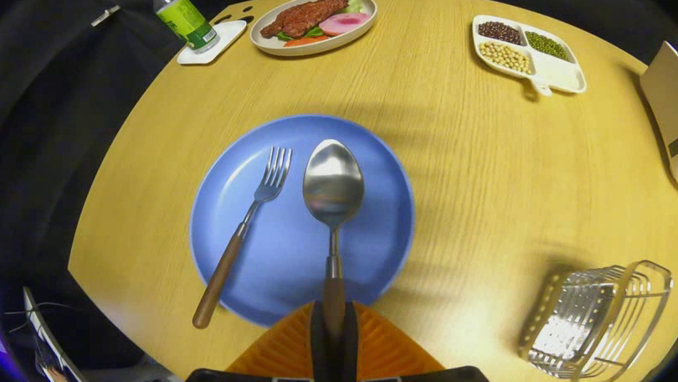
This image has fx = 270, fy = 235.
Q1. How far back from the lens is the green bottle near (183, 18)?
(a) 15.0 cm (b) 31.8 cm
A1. (b)

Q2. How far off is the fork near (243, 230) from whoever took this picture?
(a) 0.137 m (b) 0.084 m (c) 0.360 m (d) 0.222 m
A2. (d)

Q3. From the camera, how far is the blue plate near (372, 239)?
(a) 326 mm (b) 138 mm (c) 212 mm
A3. (c)

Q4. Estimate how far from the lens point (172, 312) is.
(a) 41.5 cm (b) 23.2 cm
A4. (b)

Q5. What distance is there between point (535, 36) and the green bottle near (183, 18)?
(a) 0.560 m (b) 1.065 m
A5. (a)

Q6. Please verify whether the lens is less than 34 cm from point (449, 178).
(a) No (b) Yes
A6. (b)

